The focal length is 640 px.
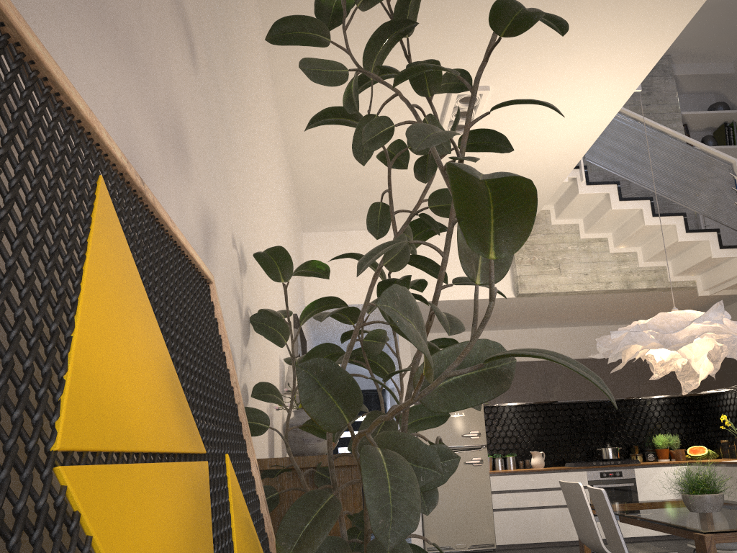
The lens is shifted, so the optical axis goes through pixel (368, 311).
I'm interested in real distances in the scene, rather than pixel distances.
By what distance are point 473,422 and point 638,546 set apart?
339 cm

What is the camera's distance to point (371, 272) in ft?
22.4

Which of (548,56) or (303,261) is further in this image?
(303,261)

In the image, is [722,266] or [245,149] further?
[722,266]

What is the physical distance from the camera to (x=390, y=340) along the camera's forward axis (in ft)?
29.7

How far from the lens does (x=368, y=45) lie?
79.5 inches

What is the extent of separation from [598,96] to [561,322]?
4.32 meters

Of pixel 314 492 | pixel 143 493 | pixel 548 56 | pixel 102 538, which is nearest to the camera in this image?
pixel 102 538

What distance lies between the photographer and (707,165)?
6.06m

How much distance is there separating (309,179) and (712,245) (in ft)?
12.4

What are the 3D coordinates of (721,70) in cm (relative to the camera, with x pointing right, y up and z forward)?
(417, 285, 753)

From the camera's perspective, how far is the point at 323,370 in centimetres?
113

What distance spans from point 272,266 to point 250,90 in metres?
0.96

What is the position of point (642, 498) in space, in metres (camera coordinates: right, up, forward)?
(3.28, -2.24, 7.64)

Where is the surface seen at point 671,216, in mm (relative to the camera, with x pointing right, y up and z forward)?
(2849, 894, 5985)

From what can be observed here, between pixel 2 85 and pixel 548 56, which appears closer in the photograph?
pixel 2 85

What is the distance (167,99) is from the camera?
1.44m

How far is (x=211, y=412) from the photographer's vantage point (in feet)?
3.63

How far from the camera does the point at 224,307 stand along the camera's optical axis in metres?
2.05

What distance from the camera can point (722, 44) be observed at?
7.19 meters

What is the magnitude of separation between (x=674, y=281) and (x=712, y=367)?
292 centimetres

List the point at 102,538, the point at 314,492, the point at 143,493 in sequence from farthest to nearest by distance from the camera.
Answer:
1. the point at 314,492
2. the point at 143,493
3. the point at 102,538

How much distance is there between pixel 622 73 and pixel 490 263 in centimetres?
387
